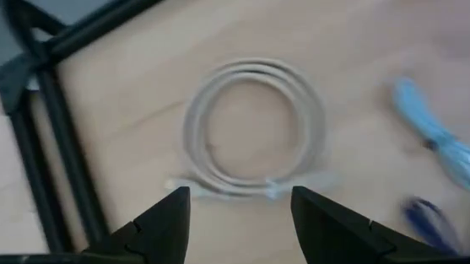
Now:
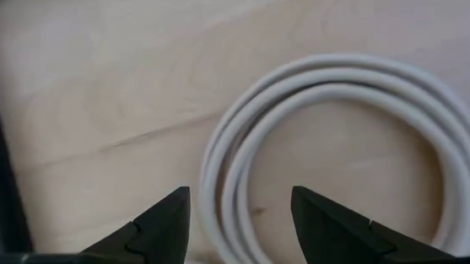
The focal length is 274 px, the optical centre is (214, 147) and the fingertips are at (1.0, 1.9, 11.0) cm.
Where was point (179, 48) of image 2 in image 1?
[166, 62]
